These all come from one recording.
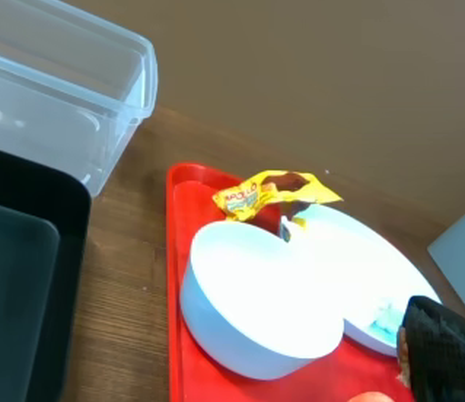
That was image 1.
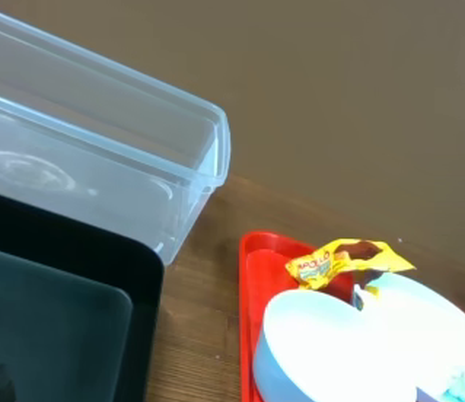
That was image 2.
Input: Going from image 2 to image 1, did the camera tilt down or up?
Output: Down
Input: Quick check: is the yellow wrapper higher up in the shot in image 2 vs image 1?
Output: No
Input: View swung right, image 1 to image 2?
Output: No
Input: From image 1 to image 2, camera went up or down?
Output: Up
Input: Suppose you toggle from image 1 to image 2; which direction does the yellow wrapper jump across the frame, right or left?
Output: Right
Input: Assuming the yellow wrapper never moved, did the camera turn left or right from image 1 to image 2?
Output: Left
